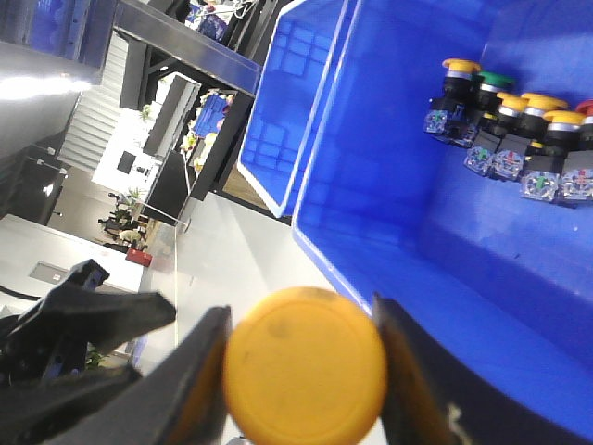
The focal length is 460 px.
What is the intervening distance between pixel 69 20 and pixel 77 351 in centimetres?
67.3

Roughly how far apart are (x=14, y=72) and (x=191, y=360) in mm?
455

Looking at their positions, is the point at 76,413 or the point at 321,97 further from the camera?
the point at 321,97

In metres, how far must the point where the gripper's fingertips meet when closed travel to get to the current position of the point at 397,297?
0.261

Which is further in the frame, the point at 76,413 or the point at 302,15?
the point at 302,15

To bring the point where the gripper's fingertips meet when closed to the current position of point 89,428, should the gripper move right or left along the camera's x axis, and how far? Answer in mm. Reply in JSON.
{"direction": "left", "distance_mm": 33}

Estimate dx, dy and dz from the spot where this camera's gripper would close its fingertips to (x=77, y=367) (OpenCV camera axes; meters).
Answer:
(-0.135, 0.063, 0.165)

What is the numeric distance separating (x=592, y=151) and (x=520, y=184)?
9.3cm

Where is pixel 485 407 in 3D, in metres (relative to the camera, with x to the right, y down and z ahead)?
(0.029, 0.029, 0.069)

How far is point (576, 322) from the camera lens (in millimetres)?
351

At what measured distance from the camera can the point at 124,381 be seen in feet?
0.735

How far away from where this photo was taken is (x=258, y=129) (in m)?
0.966

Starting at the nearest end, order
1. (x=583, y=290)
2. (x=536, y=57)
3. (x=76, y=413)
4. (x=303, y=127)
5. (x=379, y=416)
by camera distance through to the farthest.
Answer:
1. (x=379, y=416)
2. (x=76, y=413)
3. (x=583, y=290)
4. (x=536, y=57)
5. (x=303, y=127)

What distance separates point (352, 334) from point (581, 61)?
41.0cm

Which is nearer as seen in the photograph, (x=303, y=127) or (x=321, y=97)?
(x=321, y=97)

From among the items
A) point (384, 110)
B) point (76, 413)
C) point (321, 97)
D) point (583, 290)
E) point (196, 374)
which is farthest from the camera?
point (321, 97)

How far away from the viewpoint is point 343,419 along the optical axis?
0.098 metres

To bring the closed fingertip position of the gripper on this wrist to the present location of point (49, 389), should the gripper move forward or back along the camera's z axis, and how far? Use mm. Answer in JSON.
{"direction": "forward", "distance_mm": 119}

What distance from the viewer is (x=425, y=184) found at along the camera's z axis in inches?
21.65

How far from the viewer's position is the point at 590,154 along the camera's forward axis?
1.118 ft

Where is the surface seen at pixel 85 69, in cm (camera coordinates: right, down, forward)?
(-34.2, -23.5, 75.7)

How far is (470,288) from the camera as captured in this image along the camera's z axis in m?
0.461

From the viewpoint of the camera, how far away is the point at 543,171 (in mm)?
377

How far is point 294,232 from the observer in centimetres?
50.8

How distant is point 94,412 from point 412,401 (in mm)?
194

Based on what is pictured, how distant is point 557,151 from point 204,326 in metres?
0.364

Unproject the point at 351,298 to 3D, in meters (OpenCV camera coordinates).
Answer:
(0.044, 0.066, 0.351)
